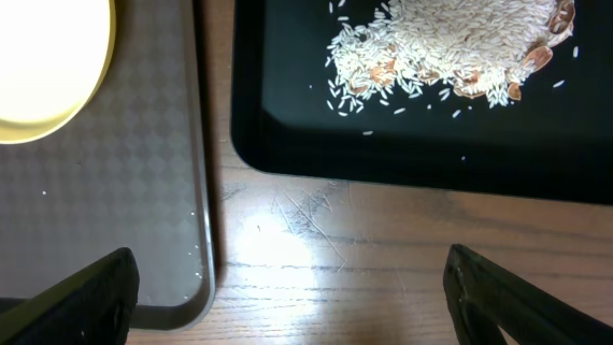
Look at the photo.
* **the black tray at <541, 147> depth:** 8.8 inches
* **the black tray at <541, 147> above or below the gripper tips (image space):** Above
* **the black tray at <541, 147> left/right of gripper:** Right
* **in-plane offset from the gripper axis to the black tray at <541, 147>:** 6.5 inches right and 0.8 inches down
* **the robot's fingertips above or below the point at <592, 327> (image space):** Above
